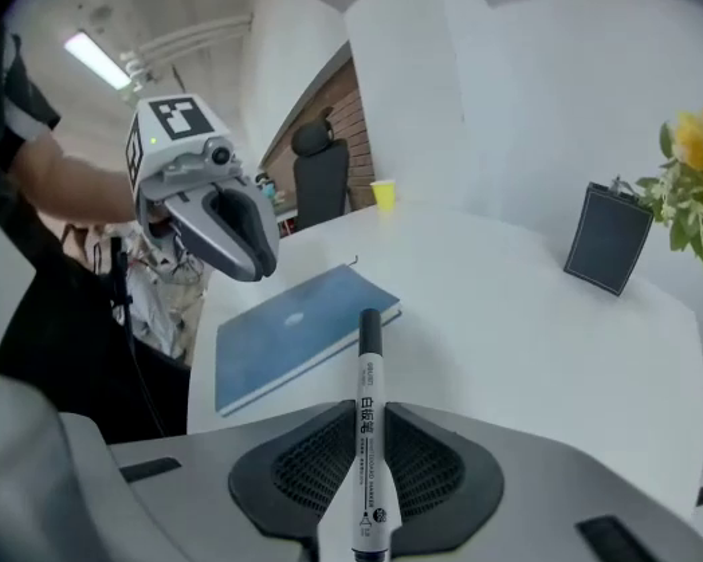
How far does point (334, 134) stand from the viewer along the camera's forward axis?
1.207 m

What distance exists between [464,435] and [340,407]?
0.063 m

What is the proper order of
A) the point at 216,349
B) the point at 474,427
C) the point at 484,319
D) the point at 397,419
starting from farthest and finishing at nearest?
the point at 216,349 → the point at 484,319 → the point at 397,419 → the point at 474,427

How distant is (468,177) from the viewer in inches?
15.64

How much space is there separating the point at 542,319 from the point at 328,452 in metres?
0.224

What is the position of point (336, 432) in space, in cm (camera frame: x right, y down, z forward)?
(-0.9, 7.1, 8.0)

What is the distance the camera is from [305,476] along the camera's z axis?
0.059 meters

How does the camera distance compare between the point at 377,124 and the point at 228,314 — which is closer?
the point at 228,314

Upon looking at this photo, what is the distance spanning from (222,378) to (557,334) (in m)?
0.347

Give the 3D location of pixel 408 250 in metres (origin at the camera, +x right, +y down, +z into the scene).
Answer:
(0.096, -0.054, 0.333)

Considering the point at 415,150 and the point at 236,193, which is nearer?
the point at 236,193

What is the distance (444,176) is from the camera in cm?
45.2

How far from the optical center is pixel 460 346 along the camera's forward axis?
0.521 ft

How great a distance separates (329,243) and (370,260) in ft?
0.491

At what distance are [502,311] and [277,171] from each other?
11.824 ft

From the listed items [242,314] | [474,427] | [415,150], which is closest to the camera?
[474,427]

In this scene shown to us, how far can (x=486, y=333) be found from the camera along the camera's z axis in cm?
16.1

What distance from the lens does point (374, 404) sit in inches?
3.99

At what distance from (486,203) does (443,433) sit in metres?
0.489

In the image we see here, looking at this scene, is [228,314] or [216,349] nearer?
[216,349]

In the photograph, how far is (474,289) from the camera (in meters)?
0.215

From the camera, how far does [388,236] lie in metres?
0.403

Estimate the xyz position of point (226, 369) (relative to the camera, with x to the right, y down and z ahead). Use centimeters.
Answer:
(-14.3, 9.6, 19.7)
